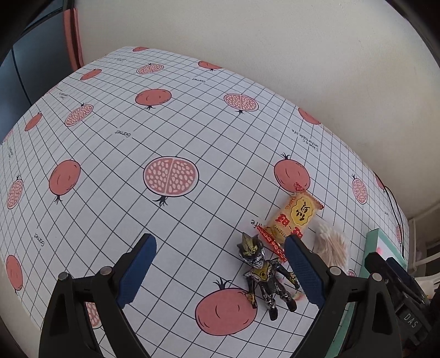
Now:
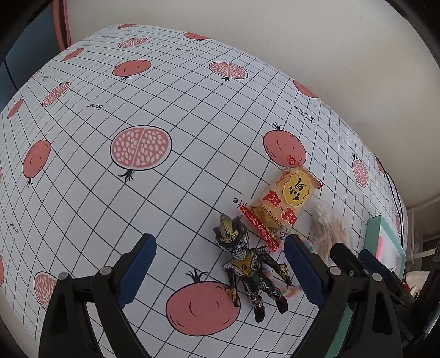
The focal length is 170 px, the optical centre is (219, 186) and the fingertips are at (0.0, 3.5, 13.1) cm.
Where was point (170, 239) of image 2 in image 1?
[200, 254]
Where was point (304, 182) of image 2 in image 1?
[308, 205]
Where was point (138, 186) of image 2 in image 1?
[171, 210]
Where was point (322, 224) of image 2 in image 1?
[323, 239]
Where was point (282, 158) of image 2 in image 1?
[290, 185]
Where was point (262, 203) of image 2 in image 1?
[275, 224]
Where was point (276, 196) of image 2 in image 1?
[285, 218]
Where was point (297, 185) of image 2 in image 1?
[302, 208]
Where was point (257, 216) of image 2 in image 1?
[271, 234]
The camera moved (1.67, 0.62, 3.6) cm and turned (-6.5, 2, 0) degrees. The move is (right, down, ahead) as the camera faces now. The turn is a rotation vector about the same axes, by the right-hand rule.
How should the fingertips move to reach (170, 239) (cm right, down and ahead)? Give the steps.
In image 1: (200, 254)
Lens distortion: too large to triangulate
Estimated depth ≈ 13.6 cm
Right of the camera ≈ -4.2 cm
Down from the camera ≈ 4.5 cm
Offset = (right, down, depth) - fingertips = (-4.2, 4.5, 13.6) - (0.0, 3.5, 13.1) = (-4.2, 1.0, 0.5) cm
Between the fingers? maybe
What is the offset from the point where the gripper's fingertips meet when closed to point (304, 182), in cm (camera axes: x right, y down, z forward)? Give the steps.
In image 1: (308, 205)
Lens distortion: too large to triangulate
Estimated depth ≈ 15.8 cm
Right of the camera ≈ 8.8 cm
Down from the camera ≈ -0.3 cm
Offset = (right, down, depth) - fingertips = (8.8, -0.3, 15.8) - (0.0, 3.5, 13.1) = (8.8, -3.8, 2.7) cm
Between the fingers? no
